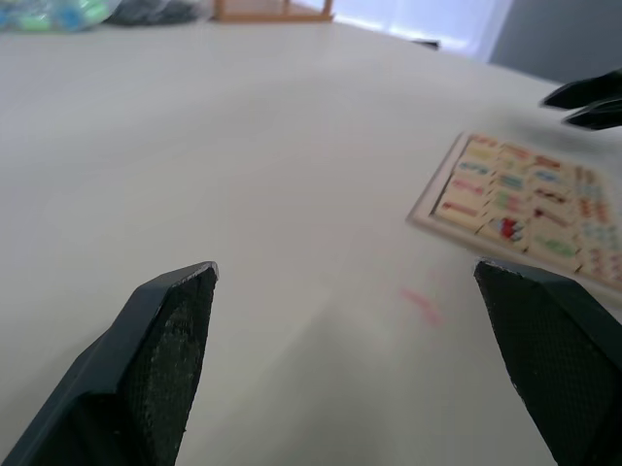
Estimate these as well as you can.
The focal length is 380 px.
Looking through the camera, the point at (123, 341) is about 6.0 cm away.
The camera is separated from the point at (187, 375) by 7.8 cm.
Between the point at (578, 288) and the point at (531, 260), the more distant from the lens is the point at (531, 260).
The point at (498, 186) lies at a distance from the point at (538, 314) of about 22.5 cm.
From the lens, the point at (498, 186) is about 27.4 cm away.
